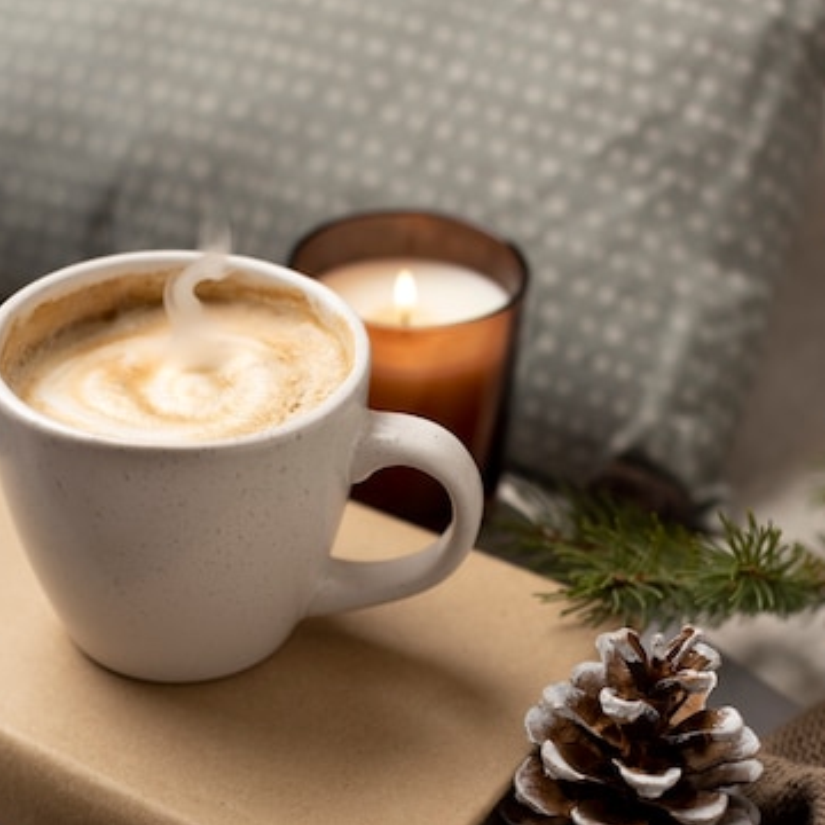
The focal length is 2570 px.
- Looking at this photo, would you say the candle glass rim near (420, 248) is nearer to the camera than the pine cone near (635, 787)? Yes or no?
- no
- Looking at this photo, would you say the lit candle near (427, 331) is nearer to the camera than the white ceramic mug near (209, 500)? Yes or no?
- no
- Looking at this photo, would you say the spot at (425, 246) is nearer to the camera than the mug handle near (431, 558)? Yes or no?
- no
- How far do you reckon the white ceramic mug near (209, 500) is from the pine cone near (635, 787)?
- 12.2 centimeters
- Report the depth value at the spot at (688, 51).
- 79.4 centimeters
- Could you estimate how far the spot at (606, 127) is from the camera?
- 79.8 centimeters
